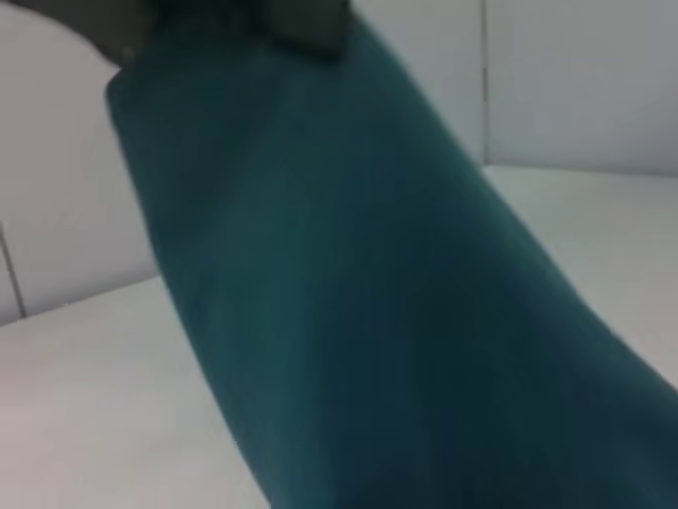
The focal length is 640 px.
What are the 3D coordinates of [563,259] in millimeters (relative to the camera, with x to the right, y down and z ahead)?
(231, 1, 684)

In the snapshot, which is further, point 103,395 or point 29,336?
point 29,336

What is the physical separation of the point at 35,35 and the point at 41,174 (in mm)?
132

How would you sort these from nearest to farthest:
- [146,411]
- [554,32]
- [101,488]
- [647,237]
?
[101,488] < [146,411] < [647,237] < [554,32]

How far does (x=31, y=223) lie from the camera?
64.3 centimetres

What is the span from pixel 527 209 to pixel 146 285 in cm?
52.6

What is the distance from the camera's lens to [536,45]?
1027 millimetres

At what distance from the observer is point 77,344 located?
1.916 ft

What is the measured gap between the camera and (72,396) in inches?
19.08

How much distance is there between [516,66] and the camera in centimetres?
106.1

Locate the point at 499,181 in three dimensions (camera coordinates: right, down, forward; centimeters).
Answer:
(26.5, -13.0, 110.3)

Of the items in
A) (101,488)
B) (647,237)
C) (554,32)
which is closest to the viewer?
(101,488)

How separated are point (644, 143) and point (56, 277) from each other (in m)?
0.81

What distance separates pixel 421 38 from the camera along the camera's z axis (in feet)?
3.32

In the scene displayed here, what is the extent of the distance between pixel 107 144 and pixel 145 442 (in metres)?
0.38

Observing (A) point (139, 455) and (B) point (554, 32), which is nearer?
(A) point (139, 455)

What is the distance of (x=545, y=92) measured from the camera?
1038 millimetres

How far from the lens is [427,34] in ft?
3.35

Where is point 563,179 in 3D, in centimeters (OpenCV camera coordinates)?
(35.7, -12.8, 105.6)

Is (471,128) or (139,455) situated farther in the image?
(471,128)

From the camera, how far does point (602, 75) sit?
3.165ft

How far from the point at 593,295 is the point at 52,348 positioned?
19.17 inches

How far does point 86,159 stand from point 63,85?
0.07 m
